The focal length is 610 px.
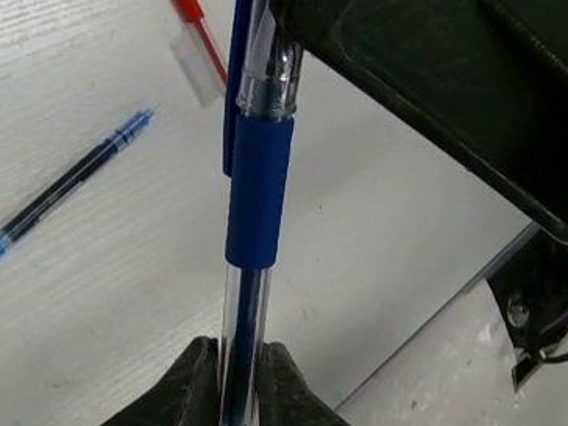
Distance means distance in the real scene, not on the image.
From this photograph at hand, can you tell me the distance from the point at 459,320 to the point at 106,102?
0.316 metres

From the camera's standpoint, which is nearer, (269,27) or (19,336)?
(269,27)

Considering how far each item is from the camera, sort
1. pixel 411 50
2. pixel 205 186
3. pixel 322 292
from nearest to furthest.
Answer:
1. pixel 411 50
2. pixel 205 186
3. pixel 322 292

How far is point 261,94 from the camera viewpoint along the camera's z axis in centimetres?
11.4

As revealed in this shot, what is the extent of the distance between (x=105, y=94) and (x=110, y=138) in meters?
0.024

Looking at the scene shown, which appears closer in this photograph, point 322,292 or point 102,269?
point 102,269

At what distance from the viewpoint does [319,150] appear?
418 mm

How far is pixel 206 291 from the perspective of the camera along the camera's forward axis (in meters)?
0.356

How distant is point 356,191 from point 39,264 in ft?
0.730

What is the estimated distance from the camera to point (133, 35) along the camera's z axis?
0.348 meters

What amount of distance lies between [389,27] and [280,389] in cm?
6.3

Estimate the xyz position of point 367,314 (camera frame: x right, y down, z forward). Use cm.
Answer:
(5.9, 7.2, 43.0)

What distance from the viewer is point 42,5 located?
0.320m

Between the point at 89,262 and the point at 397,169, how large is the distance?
0.242 m

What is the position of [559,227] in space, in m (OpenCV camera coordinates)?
(0.057, 0.003, 0.128)

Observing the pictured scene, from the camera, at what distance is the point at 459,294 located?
0.494 meters

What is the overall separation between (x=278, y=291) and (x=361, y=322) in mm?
74

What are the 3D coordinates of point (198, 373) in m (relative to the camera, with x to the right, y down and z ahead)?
(-0.016, 0.030, 0.111)

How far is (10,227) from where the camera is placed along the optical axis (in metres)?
0.294

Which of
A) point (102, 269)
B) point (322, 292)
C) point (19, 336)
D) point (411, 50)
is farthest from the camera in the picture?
point (322, 292)

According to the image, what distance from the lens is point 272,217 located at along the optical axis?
0.124 metres

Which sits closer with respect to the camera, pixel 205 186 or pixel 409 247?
pixel 205 186

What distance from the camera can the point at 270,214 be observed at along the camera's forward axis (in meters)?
0.123
